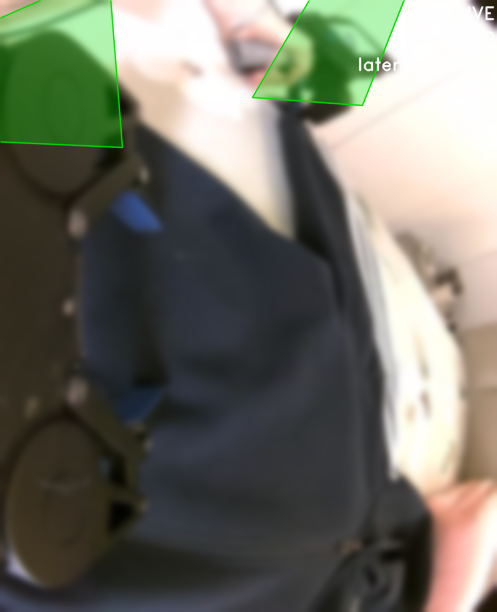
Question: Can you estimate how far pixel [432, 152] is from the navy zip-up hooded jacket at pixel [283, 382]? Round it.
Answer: About 124 centimetres.

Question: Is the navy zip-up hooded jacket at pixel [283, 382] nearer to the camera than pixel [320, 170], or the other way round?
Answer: The navy zip-up hooded jacket at pixel [283, 382].

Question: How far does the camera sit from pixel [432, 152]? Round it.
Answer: About 82 centimetres.

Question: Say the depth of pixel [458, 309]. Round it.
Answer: About 109 centimetres.

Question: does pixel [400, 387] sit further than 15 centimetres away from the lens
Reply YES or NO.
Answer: YES.

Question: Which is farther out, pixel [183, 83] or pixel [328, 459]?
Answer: Pixel [183, 83].

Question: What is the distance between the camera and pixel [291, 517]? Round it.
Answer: About 16 centimetres.

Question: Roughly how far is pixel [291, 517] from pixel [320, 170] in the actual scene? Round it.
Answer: About 39 centimetres.

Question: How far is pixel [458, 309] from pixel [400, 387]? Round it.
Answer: About 116 centimetres.

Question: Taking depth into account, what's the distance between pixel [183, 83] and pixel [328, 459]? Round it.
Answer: About 40 centimetres.

